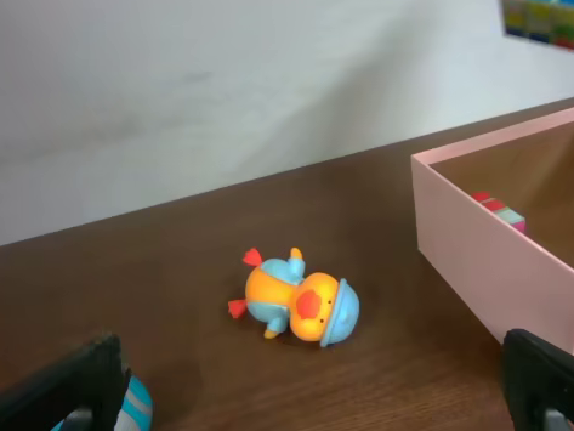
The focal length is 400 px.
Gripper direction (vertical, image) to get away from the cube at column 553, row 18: down.
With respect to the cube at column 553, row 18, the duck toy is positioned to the left in the frame.
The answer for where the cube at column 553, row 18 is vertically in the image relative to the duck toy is up.
